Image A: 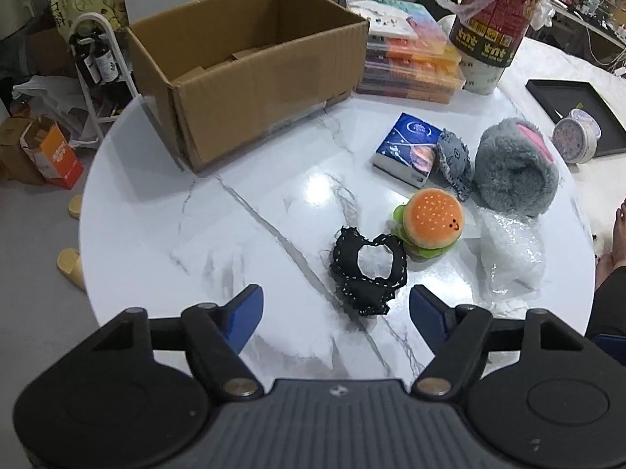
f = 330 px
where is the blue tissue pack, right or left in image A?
right
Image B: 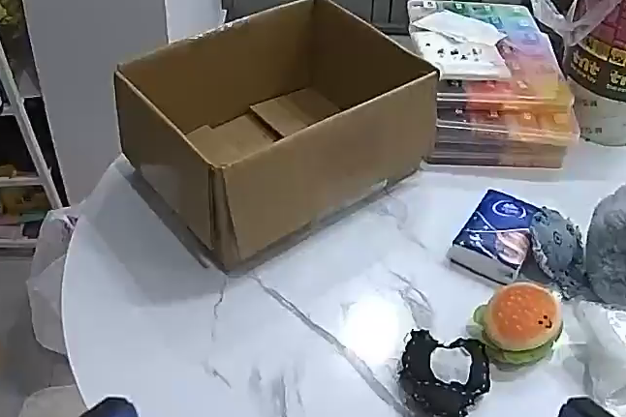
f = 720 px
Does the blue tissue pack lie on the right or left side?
right
